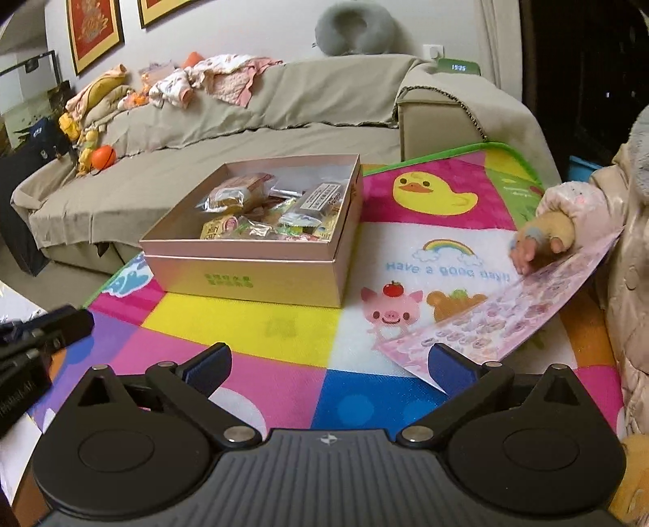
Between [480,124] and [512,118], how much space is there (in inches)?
2.36

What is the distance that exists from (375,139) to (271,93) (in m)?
0.524

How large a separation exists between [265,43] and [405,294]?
1402mm

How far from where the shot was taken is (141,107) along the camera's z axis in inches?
47.81

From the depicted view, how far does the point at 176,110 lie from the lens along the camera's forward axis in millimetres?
1172

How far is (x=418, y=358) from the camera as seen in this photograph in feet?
0.656

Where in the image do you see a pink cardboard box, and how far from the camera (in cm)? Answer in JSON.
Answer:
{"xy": [252, 280], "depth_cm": 25.3}

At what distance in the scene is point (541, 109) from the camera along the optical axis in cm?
59.6

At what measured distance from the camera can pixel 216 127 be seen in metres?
1.175

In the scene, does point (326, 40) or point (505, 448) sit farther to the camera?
point (326, 40)

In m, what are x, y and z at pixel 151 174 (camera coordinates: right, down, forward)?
(-0.632, -0.354, 0.905)

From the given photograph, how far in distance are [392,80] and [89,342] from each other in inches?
43.48

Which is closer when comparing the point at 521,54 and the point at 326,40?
the point at 521,54

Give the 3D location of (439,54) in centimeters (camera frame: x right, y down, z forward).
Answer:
(44.7, -89.7, 94.0)

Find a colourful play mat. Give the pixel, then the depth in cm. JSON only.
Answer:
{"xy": [284, 324], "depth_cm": 24.9}

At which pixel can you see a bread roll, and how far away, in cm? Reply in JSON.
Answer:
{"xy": [235, 193], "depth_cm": 31.7}

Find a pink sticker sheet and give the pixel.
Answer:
[503, 316]

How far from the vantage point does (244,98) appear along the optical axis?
1.066m

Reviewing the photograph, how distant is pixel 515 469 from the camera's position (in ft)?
0.130

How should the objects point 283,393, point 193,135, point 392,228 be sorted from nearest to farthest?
1. point 283,393
2. point 392,228
3. point 193,135

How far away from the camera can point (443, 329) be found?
0.219 metres
